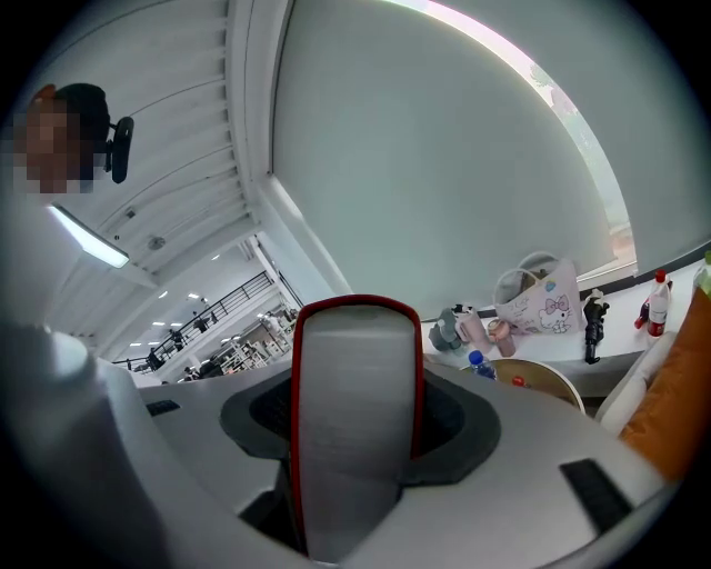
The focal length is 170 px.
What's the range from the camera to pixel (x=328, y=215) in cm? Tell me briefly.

I'd say 129.9 cm.

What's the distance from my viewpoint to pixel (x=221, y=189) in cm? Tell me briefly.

Depth: 160.3 cm.

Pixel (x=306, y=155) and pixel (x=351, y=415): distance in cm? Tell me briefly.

Around 143.0 cm, point to point.

